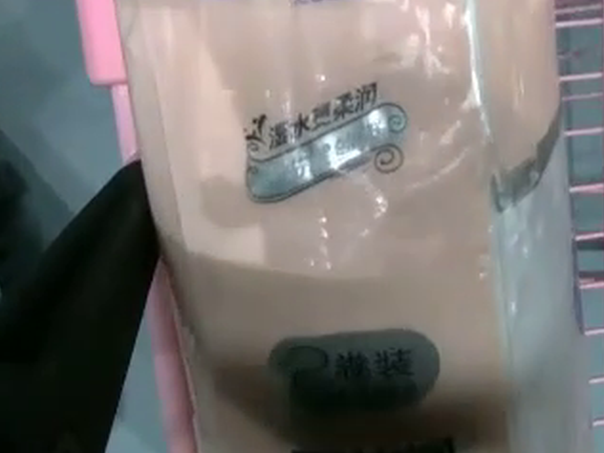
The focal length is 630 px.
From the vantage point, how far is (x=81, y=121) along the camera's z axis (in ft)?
2.493

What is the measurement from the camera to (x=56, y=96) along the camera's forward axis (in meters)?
0.753

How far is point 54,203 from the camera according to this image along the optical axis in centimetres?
78.6

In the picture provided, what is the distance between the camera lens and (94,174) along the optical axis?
0.781 m

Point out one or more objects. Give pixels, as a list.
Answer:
- tissue pack (346,205)

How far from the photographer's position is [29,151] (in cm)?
76.9

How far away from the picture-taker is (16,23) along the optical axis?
73.6cm

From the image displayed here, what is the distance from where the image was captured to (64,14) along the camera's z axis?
2.422 feet
